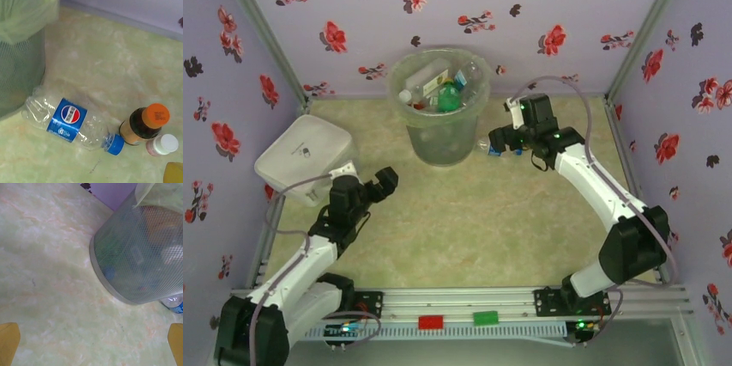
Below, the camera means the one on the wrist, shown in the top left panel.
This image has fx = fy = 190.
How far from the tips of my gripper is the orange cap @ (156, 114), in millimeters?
About 175 mm straight-line.
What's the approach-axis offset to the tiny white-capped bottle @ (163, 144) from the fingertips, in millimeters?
About 146 mm along the axis.
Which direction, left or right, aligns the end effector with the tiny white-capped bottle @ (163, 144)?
Pretty sure it's right.
